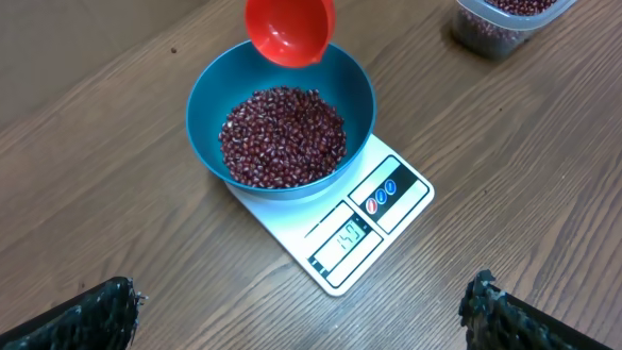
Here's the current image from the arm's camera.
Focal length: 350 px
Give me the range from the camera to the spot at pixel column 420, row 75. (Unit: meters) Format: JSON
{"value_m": 0.438}
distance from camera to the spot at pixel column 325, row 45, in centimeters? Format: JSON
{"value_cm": 23.8}
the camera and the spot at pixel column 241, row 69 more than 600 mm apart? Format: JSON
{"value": false}
